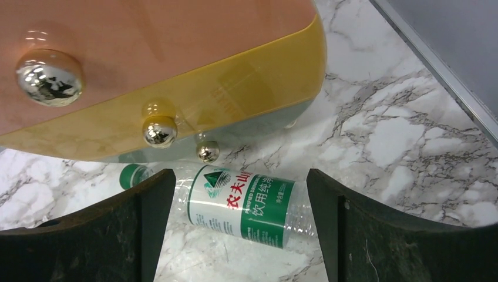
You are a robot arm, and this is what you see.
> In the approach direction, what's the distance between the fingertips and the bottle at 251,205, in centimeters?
1.6 centimetres
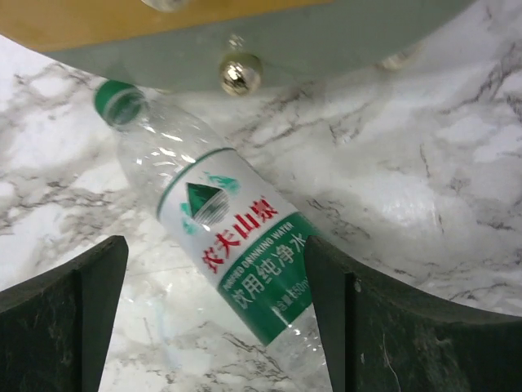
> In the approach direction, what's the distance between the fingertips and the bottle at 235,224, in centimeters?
1.4 centimetres
